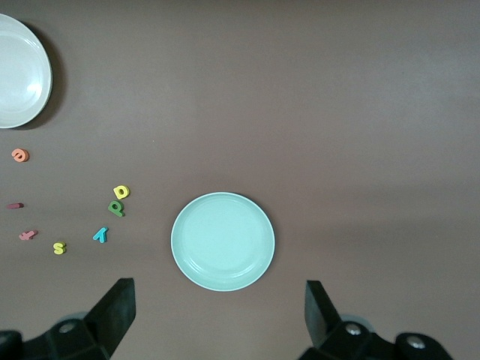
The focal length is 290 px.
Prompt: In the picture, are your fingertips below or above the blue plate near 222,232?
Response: Below.

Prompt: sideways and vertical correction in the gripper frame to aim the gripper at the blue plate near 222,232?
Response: Left by 2.4 cm / down by 8.8 cm.

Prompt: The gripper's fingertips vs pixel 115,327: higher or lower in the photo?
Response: Higher.

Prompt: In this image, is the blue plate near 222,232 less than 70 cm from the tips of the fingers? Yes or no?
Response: Yes.

